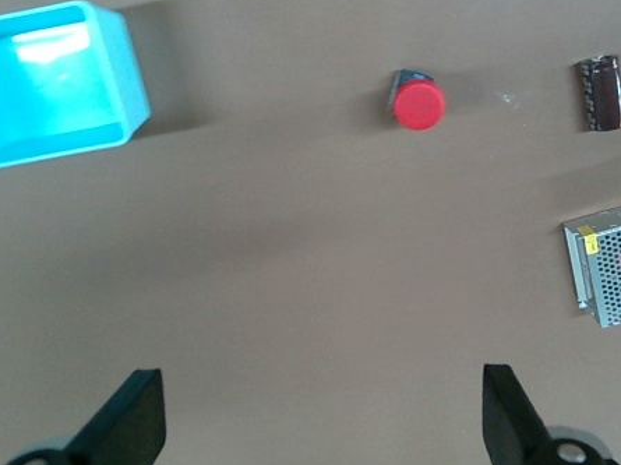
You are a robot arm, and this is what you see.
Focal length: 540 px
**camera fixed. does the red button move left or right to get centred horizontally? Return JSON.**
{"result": "left"}

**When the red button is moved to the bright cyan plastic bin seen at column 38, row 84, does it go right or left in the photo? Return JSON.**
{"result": "left"}

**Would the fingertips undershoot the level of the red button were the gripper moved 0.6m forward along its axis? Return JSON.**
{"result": false}

